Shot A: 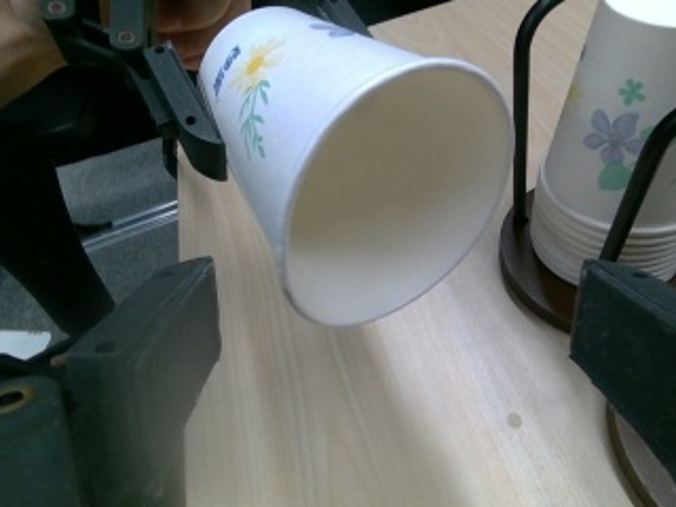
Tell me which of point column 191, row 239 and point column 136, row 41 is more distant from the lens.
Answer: point column 191, row 239
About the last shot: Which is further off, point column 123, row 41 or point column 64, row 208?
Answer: point column 64, row 208
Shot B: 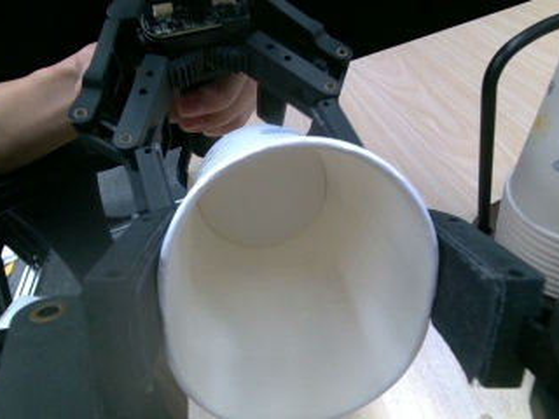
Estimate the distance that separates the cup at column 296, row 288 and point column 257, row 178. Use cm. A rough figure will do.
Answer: 4 centimetres
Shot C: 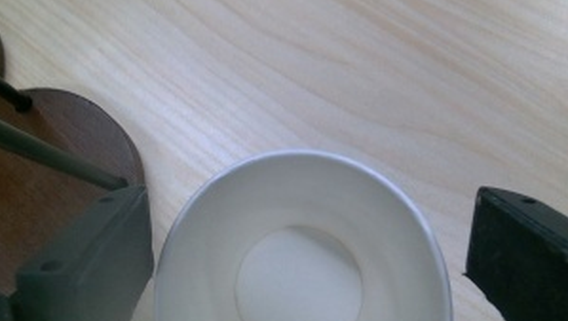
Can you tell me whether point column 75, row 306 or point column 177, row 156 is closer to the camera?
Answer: point column 75, row 306
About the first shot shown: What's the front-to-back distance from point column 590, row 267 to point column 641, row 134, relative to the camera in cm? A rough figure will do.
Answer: 7 centimetres
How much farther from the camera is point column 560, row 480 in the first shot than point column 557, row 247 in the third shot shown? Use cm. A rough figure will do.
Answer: 11 centimetres
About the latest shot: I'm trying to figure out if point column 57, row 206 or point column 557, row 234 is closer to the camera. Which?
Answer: point column 557, row 234
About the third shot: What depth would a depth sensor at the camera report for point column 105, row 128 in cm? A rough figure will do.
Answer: 18 centimetres
